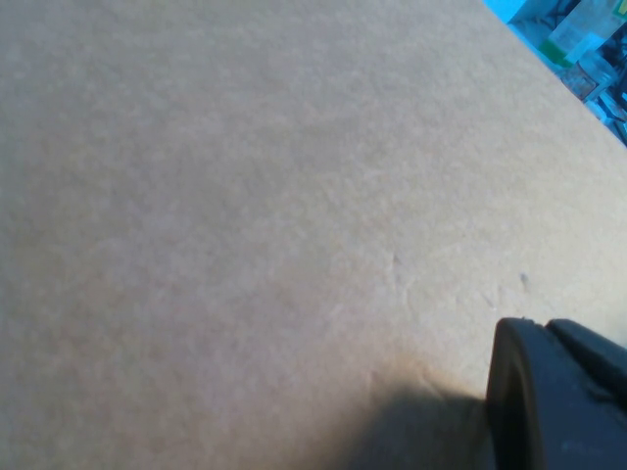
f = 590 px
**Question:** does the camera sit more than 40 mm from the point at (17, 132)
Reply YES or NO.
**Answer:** YES

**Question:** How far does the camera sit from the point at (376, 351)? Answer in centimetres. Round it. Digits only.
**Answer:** 11

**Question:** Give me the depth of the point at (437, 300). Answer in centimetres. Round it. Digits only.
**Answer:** 13

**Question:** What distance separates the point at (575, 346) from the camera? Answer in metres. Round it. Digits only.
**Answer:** 0.10

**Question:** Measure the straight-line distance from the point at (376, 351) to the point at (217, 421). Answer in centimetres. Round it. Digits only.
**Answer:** 3

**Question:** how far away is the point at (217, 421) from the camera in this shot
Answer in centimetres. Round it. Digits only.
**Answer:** 9

